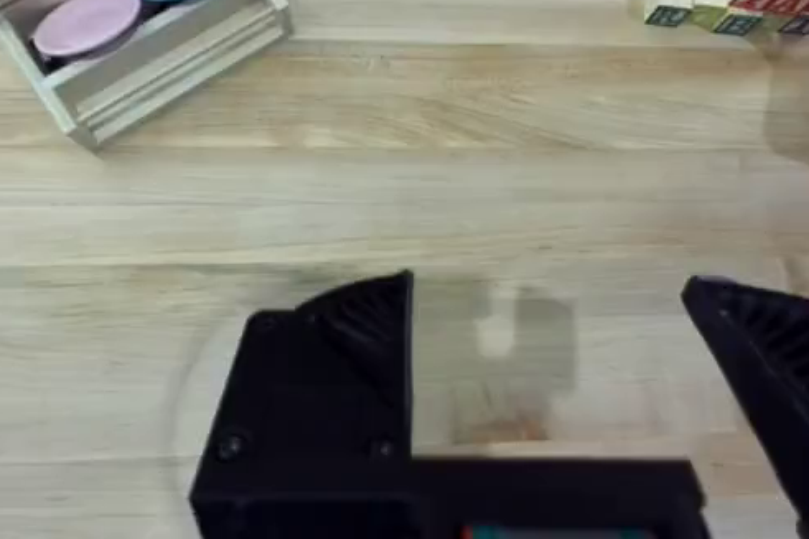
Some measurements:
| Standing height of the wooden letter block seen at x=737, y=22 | 1 inch. |
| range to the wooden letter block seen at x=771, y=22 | 20 inches. |
